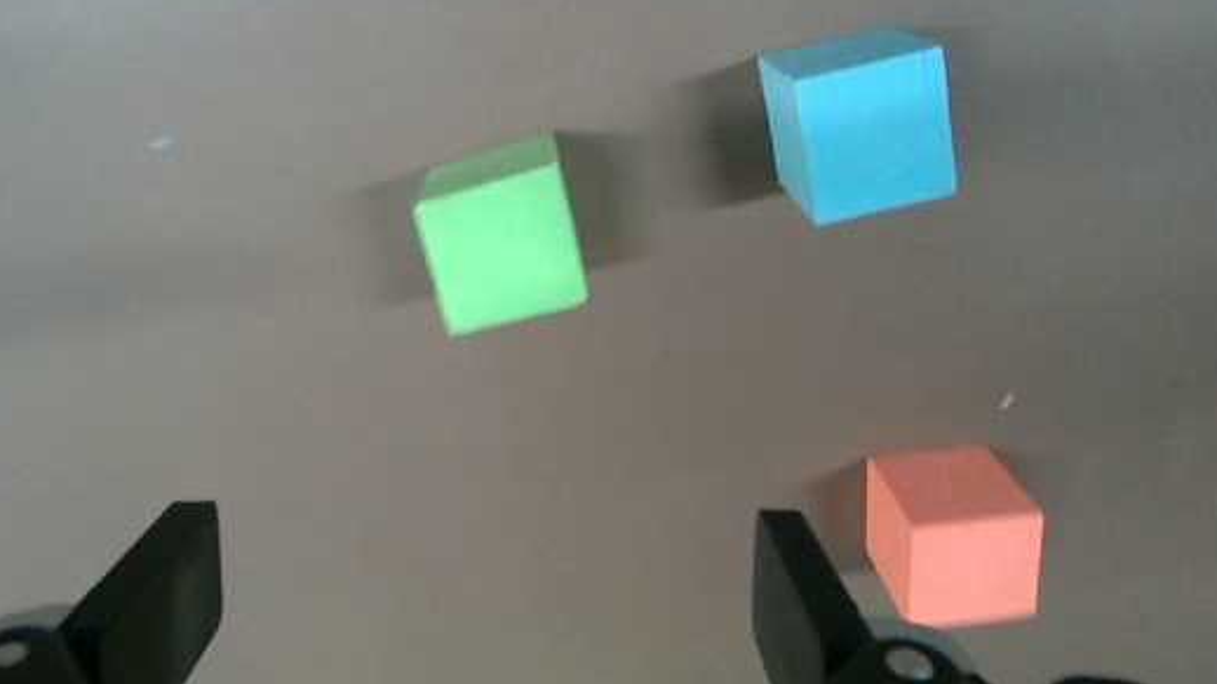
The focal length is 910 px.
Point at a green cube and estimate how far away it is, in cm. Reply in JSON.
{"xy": [499, 238], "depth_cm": 36.7}
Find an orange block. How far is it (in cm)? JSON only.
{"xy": [952, 534], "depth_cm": 42.1}
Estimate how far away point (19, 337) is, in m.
0.440
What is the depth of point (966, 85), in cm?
41.6
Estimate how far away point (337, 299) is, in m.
0.439
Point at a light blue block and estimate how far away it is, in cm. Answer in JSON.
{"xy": [858, 123], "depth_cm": 35.8}
